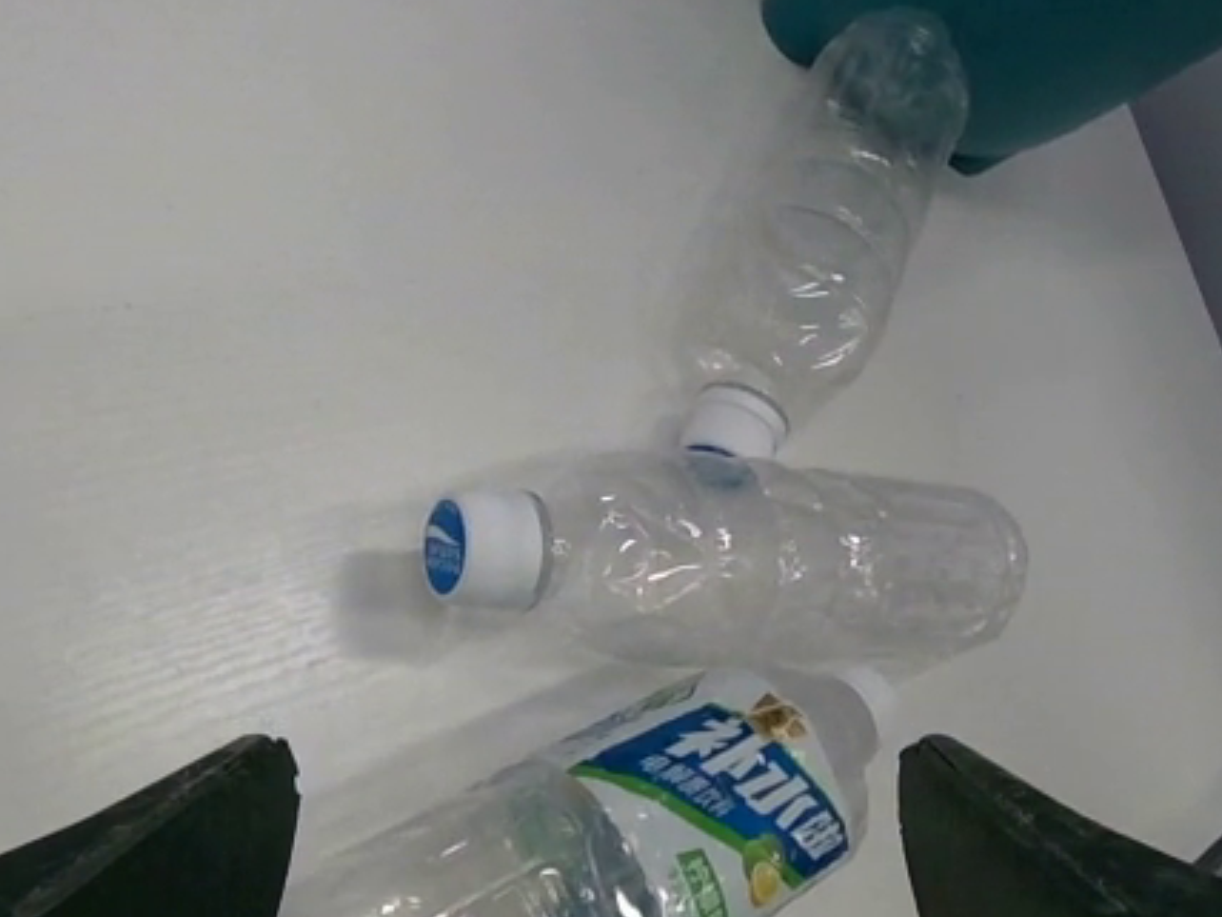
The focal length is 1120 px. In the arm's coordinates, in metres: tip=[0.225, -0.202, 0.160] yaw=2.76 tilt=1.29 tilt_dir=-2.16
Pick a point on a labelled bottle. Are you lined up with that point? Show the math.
Labelled bottle: at (606, 898)
Spot straight below the gripper: (251, 868)
Error right in the image ≈ 0.064 m
Error up in the image ≈ -0.008 m
Image right, in the arm's axes = (cos(yaw), sin(yaw)) = (cos(2.76), sin(2.76)) = (-0.928, 0.372)
Image up, in the arm's axes = (-sin(yaw), cos(yaw)) = (-0.372, -0.928)
Move = error right × image right + error up × image up = 0.064 × (-0.928, 0.372) + (-0.008) × (-0.372, -0.928) = (-0.056, 0.031) m
Goal = tip + move = (0.225, -0.202) + (-0.056, 0.031) = (0.169, -0.171) m
Distance to move = √((-0.056)² + 0.031²) = 0.064 m
Lined up (within 0.02 m)? 0.064 ≥ 0.02, so no
